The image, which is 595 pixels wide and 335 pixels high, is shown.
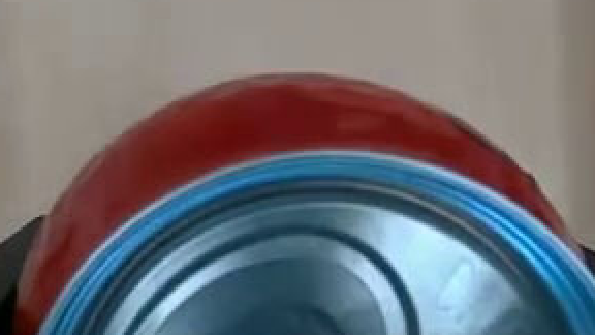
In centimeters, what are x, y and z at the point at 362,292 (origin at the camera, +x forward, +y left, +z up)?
(7.0, -0.6, -1.2)

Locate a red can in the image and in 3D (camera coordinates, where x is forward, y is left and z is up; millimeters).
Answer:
[298,319], at (69, 0, -15)

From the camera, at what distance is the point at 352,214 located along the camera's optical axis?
69 mm

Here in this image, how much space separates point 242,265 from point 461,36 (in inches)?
9.91

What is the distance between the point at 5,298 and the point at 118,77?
0.194 meters

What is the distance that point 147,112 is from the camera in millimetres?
259

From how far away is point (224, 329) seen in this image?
67mm

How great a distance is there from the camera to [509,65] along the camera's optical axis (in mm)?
307

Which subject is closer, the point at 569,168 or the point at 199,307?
the point at 199,307

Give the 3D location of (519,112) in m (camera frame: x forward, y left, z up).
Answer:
(0.310, -0.095, 0.024)

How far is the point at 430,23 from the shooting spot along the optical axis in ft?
0.964

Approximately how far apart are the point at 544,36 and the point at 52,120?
21.4cm

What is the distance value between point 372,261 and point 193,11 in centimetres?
21.1

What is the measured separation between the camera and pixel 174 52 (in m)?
0.261

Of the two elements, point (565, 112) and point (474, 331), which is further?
point (565, 112)

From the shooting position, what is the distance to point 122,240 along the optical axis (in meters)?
0.065

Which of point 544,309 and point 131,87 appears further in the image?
point 131,87

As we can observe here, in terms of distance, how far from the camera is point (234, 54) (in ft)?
0.880
